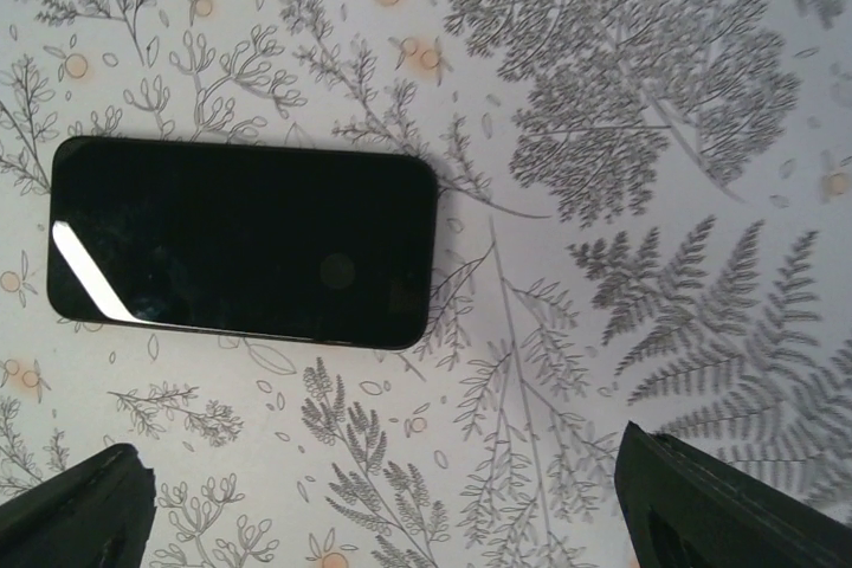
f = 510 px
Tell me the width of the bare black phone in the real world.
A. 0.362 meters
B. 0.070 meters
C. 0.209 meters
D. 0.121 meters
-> B
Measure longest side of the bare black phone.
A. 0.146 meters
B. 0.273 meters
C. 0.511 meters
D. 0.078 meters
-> A
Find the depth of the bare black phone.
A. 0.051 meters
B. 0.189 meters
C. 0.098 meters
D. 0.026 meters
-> B
